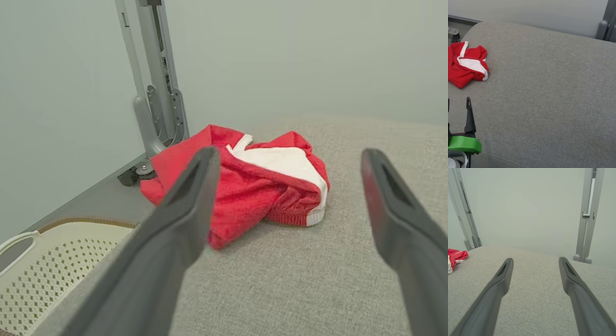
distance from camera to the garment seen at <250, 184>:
0.317m.
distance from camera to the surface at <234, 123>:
1.027m.
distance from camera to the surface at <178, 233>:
0.081m.
